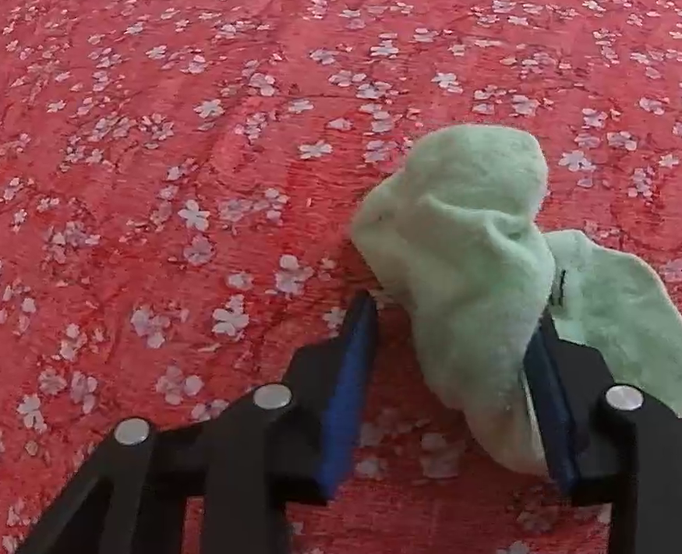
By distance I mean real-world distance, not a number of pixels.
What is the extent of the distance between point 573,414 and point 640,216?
0.10 metres

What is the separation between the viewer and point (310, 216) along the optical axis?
0.489 feet

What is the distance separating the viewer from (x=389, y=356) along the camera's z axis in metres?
0.12

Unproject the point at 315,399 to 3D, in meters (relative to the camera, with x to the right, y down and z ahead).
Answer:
(-0.005, 0.021, 0.082)

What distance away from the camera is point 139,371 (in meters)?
0.13

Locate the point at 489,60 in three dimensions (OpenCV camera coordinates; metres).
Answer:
(0.060, -0.091, 0.179)

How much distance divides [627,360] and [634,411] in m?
0.04

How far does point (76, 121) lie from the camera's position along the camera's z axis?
0.611ft

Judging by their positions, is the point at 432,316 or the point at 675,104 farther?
the point at 675,104

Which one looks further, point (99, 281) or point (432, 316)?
point (99, 281)

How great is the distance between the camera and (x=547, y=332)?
8.8 centimetres

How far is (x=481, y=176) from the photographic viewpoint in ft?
0.31

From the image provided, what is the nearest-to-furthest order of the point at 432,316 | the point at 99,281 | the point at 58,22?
the point at 432,316 → the point at 99,281 → the point at 58,22

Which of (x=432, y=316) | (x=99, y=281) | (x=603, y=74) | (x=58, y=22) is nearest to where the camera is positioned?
(x=432, y=316)

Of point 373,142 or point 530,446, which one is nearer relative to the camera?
point 530,446

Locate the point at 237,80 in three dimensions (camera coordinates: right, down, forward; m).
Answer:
(-0.047, -0.079, 0.187)

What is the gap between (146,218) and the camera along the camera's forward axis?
0.507 feet

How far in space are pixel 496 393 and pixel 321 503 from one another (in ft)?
0.13

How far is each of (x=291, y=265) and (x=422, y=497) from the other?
0.242 feet

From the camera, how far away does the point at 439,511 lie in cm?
10.4

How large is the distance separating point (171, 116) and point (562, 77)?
0.16m

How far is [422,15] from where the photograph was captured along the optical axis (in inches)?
7.93

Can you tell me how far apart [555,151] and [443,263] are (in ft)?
0.28
